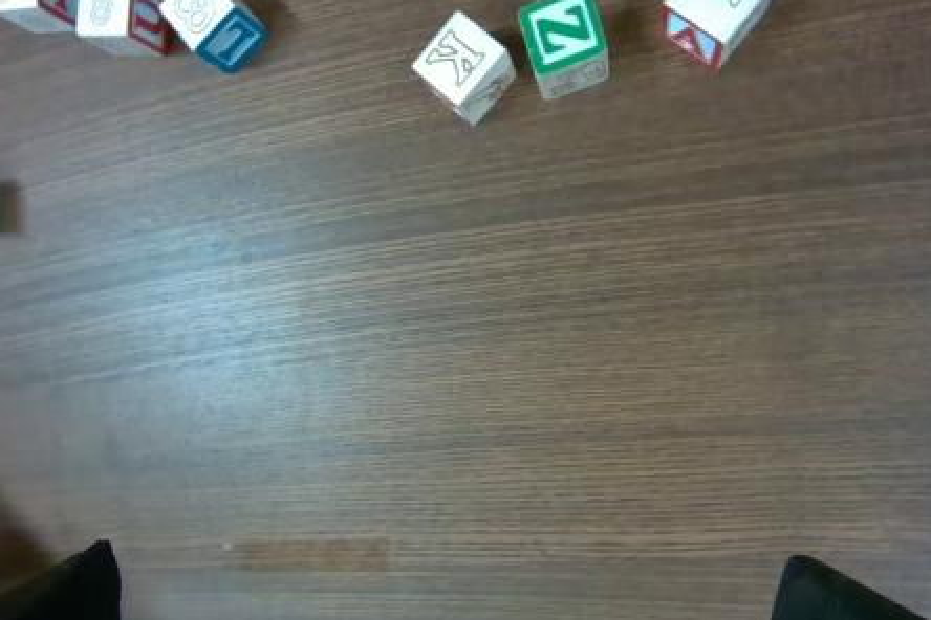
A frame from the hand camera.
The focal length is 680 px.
Laterally, the green cube at pixel 563,19 lies away from the gripper tips by 4 centimeters to the right.
The in-plane displacement between the gripper axis and the cream cube at pixel 464,65 amounts to 1 centimeter to the right and 6 centimeters up.
The axial distance from the jaws to the cream cube at pixel 464,65 is 23 centimeters.
In the pointing direction, the distance still to close between the jaws and the green cube at pixel 563,19 is 23 centimeters.
